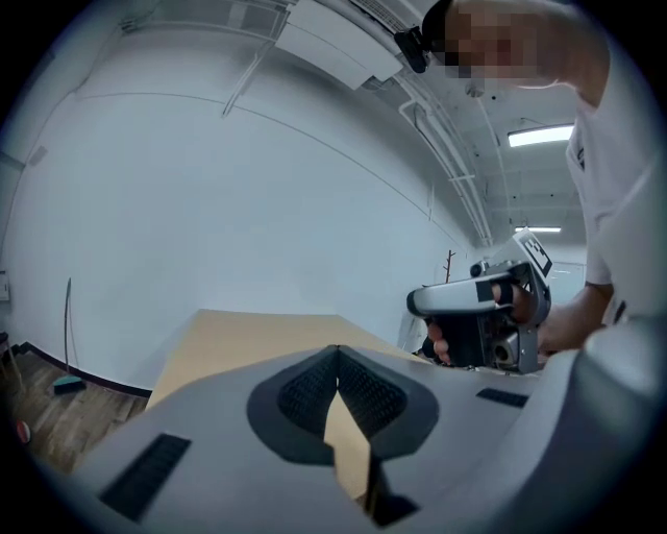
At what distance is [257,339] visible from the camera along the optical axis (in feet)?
2.011

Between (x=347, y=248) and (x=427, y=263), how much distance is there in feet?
4.721

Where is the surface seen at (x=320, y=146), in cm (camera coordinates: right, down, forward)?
(-10.9, -95.3, 105.0)

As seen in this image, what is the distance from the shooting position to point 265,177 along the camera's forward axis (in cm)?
87.8

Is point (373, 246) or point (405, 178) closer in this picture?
point (373, 246)

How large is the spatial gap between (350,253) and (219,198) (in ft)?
3.293

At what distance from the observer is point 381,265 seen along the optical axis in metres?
1.499

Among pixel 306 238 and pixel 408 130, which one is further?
pixel 408 130

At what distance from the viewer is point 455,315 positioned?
11.7 centimetres

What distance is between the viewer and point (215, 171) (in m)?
0.711

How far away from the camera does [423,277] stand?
199.2cm

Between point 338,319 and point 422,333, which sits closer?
point 338,319

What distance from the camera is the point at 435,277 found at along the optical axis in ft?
7.234

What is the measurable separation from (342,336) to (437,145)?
7.000 ft

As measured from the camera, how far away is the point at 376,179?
1385 mm

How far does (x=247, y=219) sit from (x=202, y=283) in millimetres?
457

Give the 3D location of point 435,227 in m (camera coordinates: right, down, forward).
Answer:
(1.515, -0.608, 2.099)

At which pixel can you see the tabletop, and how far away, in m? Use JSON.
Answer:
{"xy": [245, 340], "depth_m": 0.579}
